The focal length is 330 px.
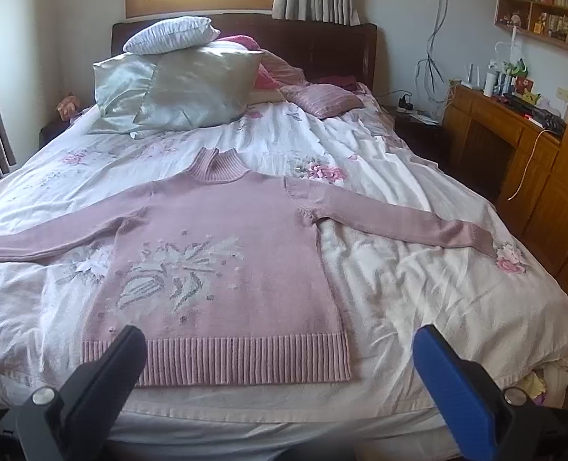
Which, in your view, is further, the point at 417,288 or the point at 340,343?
the point at 417,288

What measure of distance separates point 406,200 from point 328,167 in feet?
0.810

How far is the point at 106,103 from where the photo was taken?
1.193 meters

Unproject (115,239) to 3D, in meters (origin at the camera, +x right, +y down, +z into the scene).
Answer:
(-0.358, 0.018, 0.623)

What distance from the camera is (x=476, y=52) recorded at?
6.677ft

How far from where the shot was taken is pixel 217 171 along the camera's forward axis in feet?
2.758

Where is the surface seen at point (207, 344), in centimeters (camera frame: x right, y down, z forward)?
(-11.4, 17.0, 45.3)

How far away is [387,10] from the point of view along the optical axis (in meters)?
1.858

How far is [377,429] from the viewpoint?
0.429 m

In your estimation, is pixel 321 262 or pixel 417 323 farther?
pixel 321 262

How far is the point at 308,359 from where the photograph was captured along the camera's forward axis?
0.456 metres

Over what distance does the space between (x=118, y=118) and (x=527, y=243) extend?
2277 millimetres

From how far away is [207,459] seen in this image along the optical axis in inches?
16.93

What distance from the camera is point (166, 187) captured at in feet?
2.535

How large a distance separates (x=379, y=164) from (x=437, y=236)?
0.373 meters

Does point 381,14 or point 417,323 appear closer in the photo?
point 417,323

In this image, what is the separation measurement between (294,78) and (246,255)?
141.0cm

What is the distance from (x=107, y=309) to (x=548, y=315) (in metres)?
0.877

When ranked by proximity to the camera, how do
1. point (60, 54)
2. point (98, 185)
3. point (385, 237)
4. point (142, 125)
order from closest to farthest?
point (385, 237) < point (98, 185) < point (142, 125) < point (60, 54)

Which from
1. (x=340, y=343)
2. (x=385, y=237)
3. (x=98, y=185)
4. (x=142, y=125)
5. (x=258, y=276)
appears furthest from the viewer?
(x=142, y=125)

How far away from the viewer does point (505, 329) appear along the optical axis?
48.9cm

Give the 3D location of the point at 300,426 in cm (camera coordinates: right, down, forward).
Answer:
(2.5, 29.3, 41.8)

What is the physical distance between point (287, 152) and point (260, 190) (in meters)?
0.273
